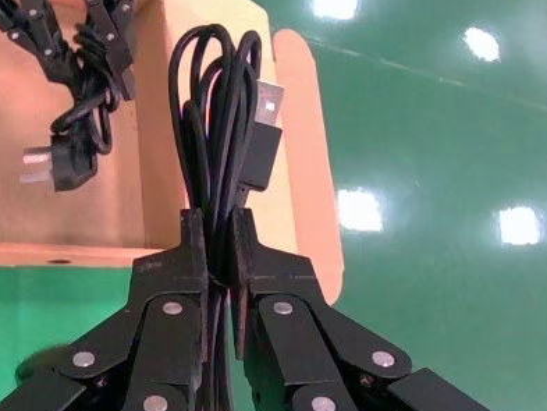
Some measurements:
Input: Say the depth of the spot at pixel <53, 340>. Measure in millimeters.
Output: 433 millimeters.
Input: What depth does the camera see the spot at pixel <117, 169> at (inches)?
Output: 19.9 inches.
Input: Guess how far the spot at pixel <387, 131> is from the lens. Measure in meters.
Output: 0.750 meters.
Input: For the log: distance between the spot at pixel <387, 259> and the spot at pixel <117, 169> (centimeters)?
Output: 32.7 centimeters.
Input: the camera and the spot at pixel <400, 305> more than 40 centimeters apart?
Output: Yes.
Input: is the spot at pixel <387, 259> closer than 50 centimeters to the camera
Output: No.
